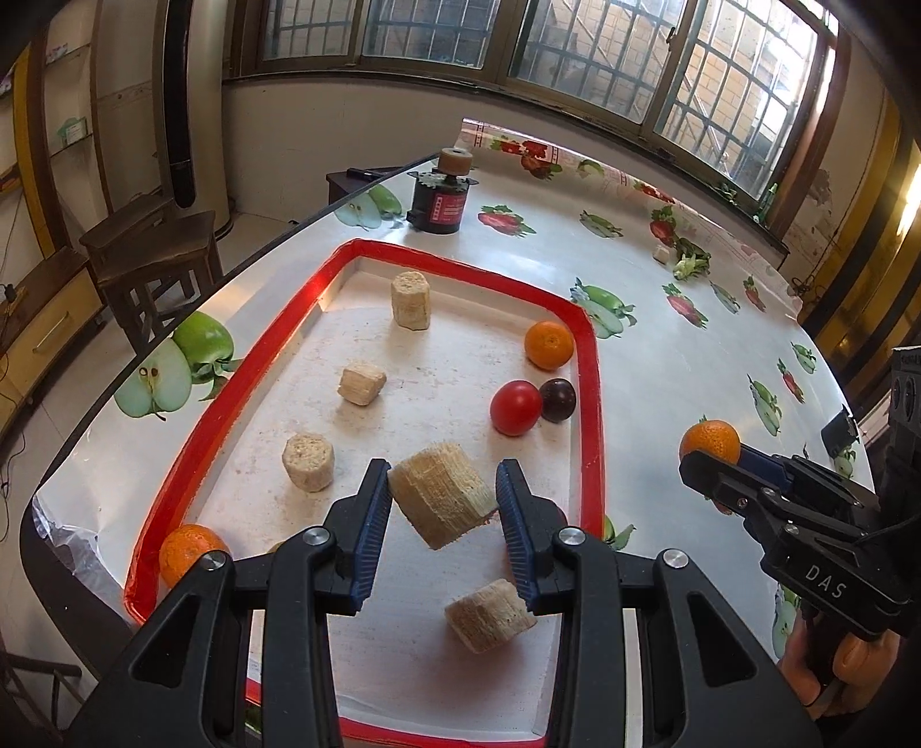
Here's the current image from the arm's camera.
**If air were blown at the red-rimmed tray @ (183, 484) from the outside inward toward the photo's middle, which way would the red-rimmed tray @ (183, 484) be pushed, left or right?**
right

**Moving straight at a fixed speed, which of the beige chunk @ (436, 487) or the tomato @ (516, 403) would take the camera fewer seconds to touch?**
the beige chunk

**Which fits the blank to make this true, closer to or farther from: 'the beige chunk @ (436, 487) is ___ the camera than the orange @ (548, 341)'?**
closer to

